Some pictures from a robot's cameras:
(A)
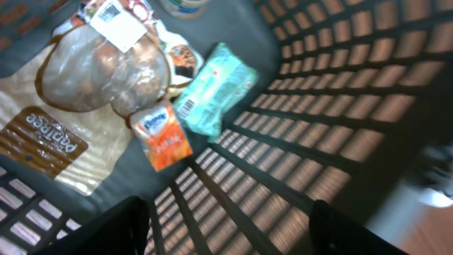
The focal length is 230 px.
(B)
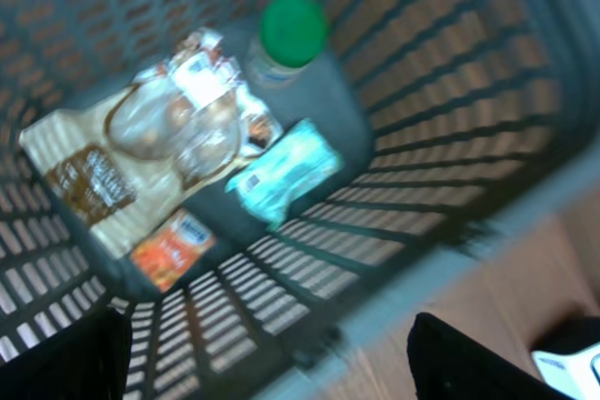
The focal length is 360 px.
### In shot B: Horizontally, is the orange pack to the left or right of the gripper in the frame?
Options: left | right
left

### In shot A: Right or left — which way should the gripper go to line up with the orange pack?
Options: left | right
left

